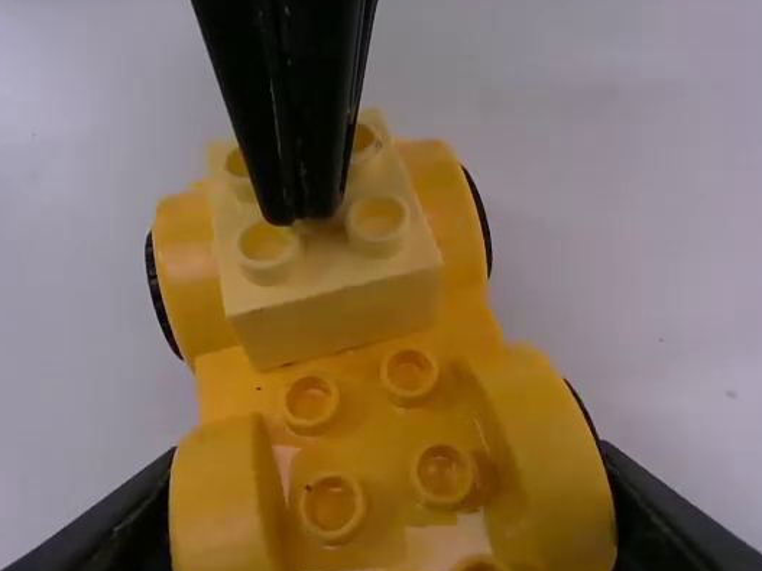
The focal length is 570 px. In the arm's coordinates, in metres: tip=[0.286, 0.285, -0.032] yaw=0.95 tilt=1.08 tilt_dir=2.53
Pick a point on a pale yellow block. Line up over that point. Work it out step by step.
Pale yellow block: at (336, 308)
Spot straight below the gripper: (393, 477)
Error right in the picture ≈ -0.009 m
Error up in the picture ≈ 0.019 m
Picture right, in the arm's axes = (cos(yaw), sin(yaw)) = (cos(0.95), sin(0.95)) = (0.582, 0.813)
Picture up, in the arm's axes = (-sin(yaw), cos(yaw)) = (-0.813, 0.582)
Move = error right × picture right + error up × picture up = -0.009 × (0.582, 0.813) + 0.019 × (-0.813, 0.582) = (-0.021, 0.004) m
Goal = tip + move = (0.286, 0.285) + (-0.021, 0.004) = (0.265, 0.289) m
Distance to move = √((-0.021)² + 0.004²) = 0.021 m
Lined up before moving (within 0.02 m)? 0.021 ≥ 0.02, so no
